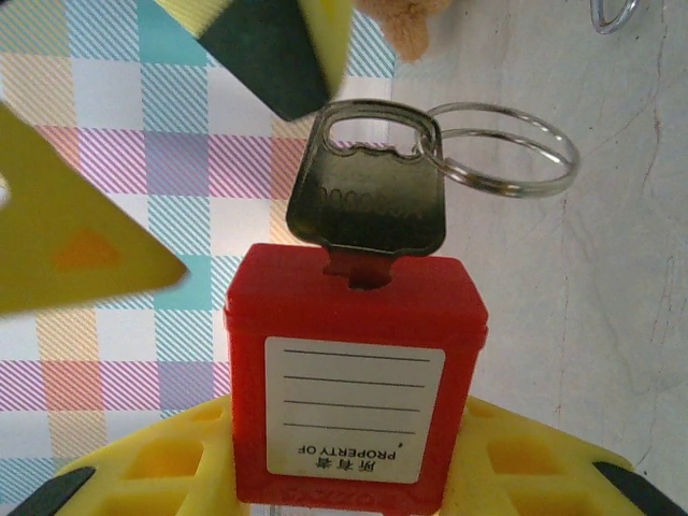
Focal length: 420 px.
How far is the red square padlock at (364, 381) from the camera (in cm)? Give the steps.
Real span ≈ 3.5 cm
Opposite edges: (232, 372), (467, 389)
Span in the image = √((467 - 232)² + (389 - 372)²) = 236 px
Depth = focal length × real span / span in the image = 420 × 3.5 / 236 = 6.2 cm
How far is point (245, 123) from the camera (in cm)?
58.8
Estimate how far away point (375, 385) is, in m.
0.062
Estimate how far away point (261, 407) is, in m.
0.065
